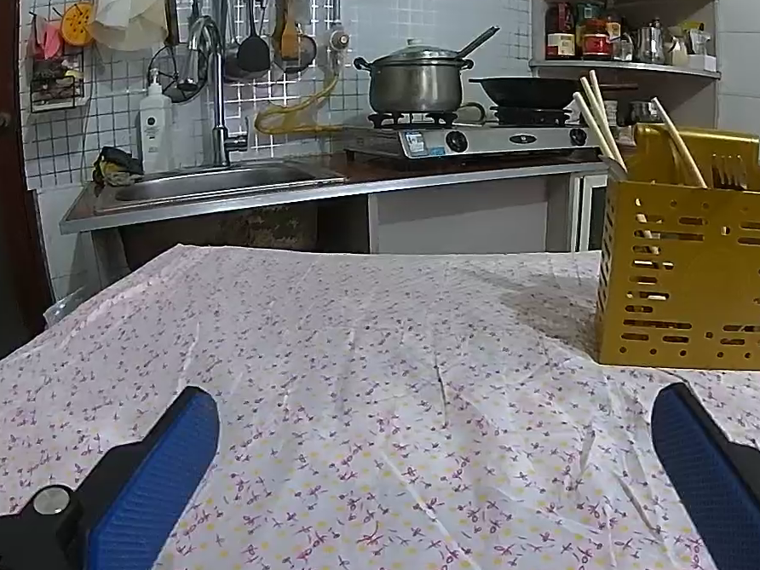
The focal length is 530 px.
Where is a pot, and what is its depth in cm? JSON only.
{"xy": [415, 79], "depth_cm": 129.4}
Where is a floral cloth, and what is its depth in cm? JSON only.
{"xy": [434, 564], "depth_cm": 19.0}
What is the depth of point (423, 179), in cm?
112.1
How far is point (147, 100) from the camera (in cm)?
124.4
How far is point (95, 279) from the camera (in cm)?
83.3
